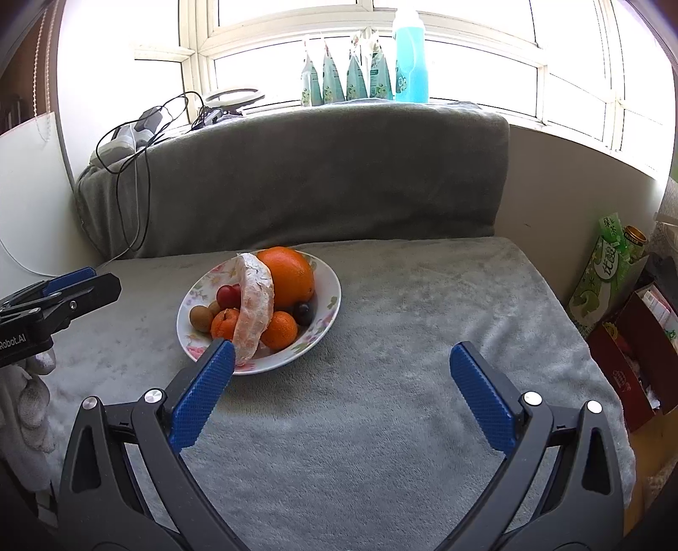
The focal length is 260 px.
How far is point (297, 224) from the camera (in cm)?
39.6
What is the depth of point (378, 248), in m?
0.365
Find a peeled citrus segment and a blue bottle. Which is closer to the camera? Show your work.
Peeled citrus segment: at (255, 280), depth ≈ 21.3 cm
Blue bottle: at (418, 71), depth ≈ 47.6 cm
Compare the depths: 21.3 < 47.6
Closer to the camera: peeled citrus segment
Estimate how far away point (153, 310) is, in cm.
29.4
